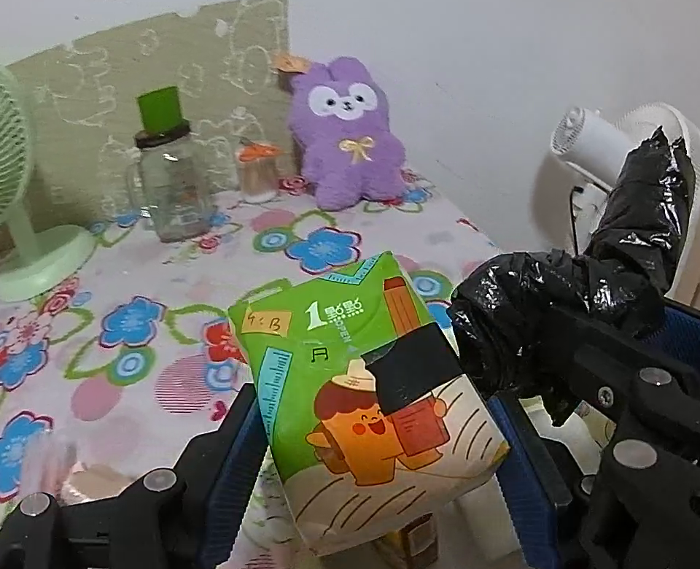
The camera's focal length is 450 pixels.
Is the spot at pixel 363,229 nearer the camera than the spot at pixel 588,322 is?
nope

What's the camera depth reading for the small container at 257,171?
57.7 centimetres

Can you tell how far the small brown carton at 415,546 is from the camera?
16.8 centimetres

the depth at the green tissue pack at 371,404?
10.2 centimetres

The purple plush rabbit at 348,134 or the spot at pixel 360,347: which one is nearer the camera?
the spot at pixel 360,347

Distance from camera to the spot at pixel 531,60 minus distance to the spot at pixel 160,96: what is it?
21.1 centimetres

Quick one: the spot at pixel 229,260 nearer the lens than the spot at pixel 362,457?
nope

